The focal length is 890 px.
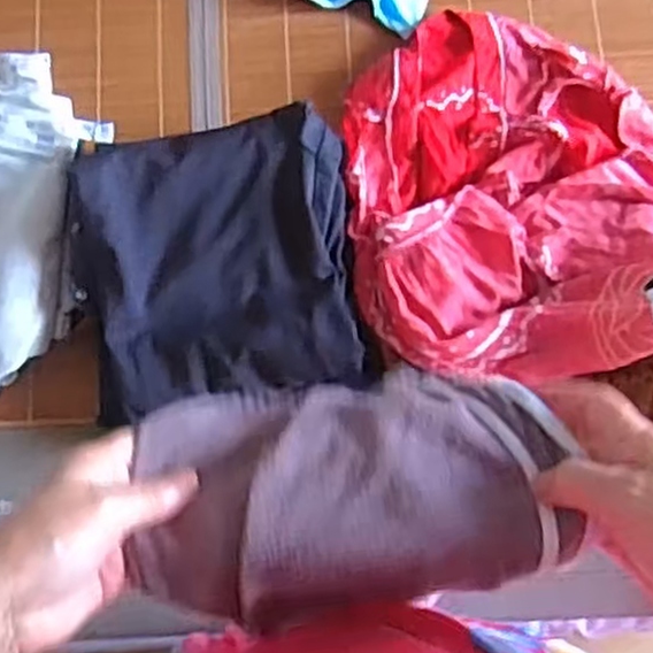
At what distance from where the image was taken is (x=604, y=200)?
0.766 metres

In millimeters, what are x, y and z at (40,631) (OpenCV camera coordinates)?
(-122, 128, 388)

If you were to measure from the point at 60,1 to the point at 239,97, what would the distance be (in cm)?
20.9

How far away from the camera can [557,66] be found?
0.823m

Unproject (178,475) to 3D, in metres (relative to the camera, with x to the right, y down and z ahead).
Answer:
(-0.073, 0.071, 0.441)

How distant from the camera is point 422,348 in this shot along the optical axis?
0.706 m

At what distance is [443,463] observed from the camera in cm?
43.7

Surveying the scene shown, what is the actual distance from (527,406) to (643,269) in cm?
27.8

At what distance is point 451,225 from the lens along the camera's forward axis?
729 mm

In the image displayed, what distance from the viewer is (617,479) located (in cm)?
40.9

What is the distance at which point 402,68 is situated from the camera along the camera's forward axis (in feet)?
2.575

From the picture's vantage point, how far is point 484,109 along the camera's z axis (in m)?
0.811

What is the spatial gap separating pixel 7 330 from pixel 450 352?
36.4cm

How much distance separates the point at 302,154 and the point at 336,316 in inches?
5.29

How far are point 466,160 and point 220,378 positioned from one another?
297 mm

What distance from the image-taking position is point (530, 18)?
853mm

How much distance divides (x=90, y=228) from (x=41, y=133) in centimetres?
13.4

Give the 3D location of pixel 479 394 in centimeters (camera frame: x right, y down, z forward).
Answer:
(7.9, 3.4, 47.7)
